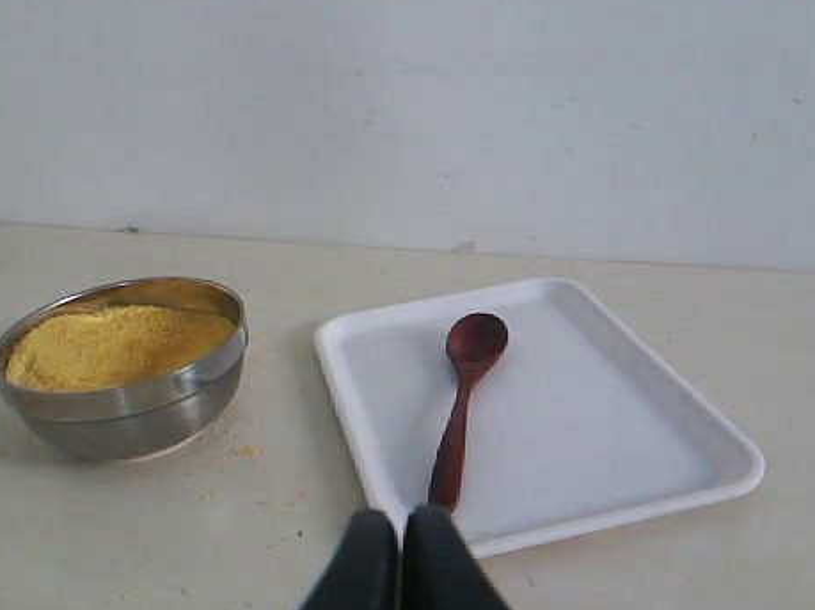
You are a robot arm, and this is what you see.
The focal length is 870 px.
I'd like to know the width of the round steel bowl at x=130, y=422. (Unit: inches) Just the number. 5
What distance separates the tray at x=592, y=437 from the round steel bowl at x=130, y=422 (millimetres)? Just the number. 247
